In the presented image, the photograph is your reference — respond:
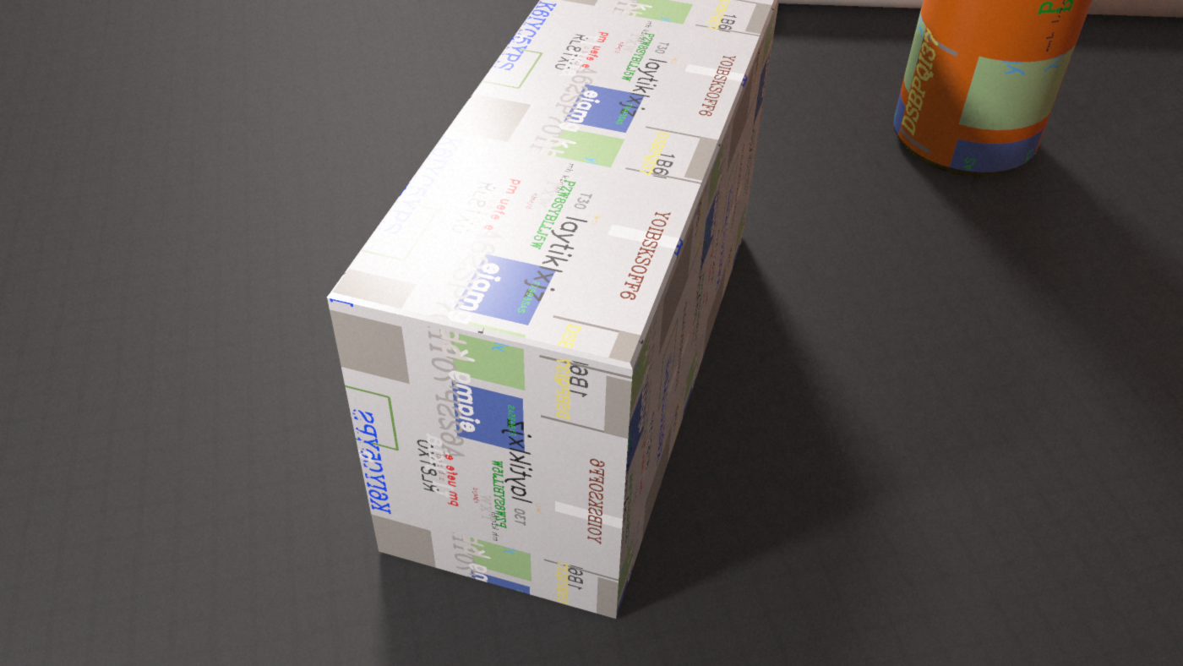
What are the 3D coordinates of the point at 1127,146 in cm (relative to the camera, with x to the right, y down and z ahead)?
(20.3, -7.1, 41.5)

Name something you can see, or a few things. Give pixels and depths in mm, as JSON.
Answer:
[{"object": "box", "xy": [554, 292], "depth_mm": 218}]

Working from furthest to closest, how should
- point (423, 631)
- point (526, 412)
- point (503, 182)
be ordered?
1. point (423, 631)
2. point (503, 182)
3. point (526, 412)

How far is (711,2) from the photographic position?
0.304m

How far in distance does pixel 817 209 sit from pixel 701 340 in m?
0.095

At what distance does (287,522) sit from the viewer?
285 mm

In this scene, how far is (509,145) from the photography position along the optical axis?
25.4cm

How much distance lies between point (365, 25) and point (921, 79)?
0.762 feet

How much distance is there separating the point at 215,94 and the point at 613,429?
0.283 metres

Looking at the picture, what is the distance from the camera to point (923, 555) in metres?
0.282

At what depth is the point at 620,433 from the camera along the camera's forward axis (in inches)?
8.60

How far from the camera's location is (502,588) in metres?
0.273

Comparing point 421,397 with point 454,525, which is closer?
point 421,397

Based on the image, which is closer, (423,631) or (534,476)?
(534,476)

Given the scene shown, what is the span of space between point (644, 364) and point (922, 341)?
0.152 meters

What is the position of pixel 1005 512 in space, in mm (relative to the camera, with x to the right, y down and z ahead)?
(111, 48, 292)

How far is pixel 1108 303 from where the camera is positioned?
0.352 m

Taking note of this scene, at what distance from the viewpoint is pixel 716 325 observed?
0.341m
